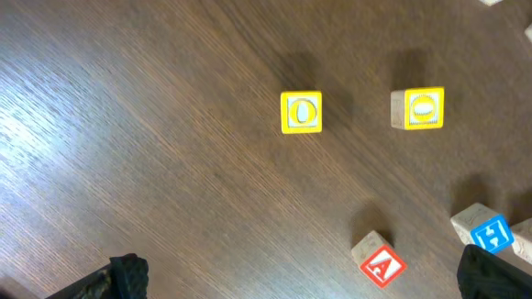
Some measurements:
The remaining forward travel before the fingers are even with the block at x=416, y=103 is 151 millimetres.
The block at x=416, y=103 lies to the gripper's right.
